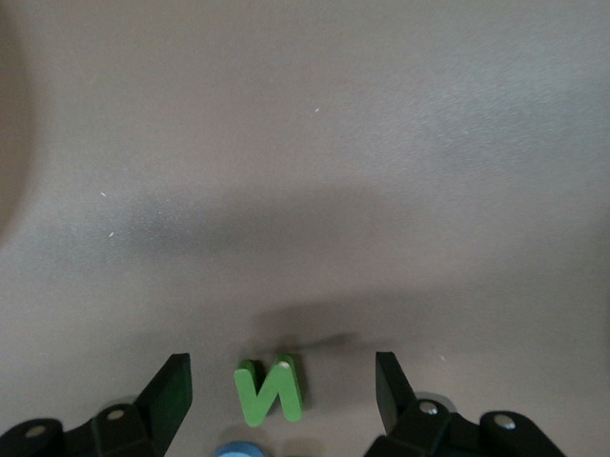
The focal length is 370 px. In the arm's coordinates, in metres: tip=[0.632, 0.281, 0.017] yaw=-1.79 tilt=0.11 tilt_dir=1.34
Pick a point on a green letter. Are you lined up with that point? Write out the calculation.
Green letter: at (280, 383)
Going straight down, the gripper lands at: (289, 344)
Error right in the picture: about -0.004 m
Error up in the picture: about -0.018 m
Picture right, in the arm's axes = (cos(yaw), sin(yaw)) = (cos(-1.79), sin(-1.79)) = (-0.217, -0.976)
Picture up, in the arm's axes = (-sin(yaw), cos(yaw)) = (0.976, -0.217)
Move = error right * picture right + error up * picture up = -0.004 * (-0.217, -0.976) + (-0.018) * (0.976, -0.217) = (-0.017, 0.008) m
Target = tip + move = (0.632, 0.281) + (-0.017, 0.008) = (0.615, 0.289) m
Distance to move = sqrt((-0.017)^2 + 0.008^2) = 0.019 m
Lined up (within 0.02 m)? 0.019 < 0.02, so yes
